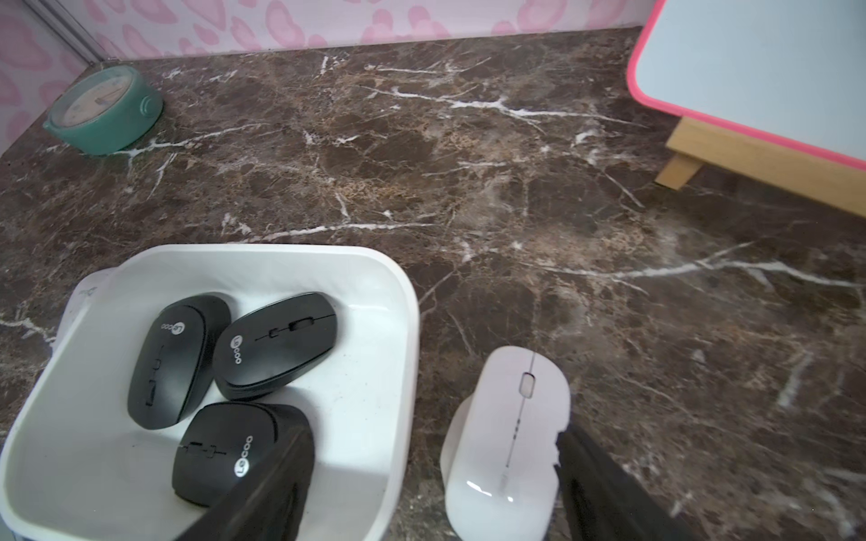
- In the image, to point at the white mouse at (500, 455), up or down for the end effector?
A: down B: up
- A
- Lateral shift needed to align the end effector with the white mouse at (500, 455)?
A: right 0.04 m B: left 0.04 m
- A
- What lateral offset do the fingertips have to make up to be aligned with the matte black plastic mouse at (232, 434)?
A: left 0.13 m B: right 0.13 m
- A
- How deep is the matte black plastic mouse at (232, 434) relative to the fingertips, in the gripper's pointing direction?
A: 0.14 m B: 0.07 m
- B
- Along the approach direction, how far must the gripper still advance to reach the white mouse at (500, 455)?
A: 0.09 m B: 0.03 m C: 0.01 m D: 0.05 m
- D
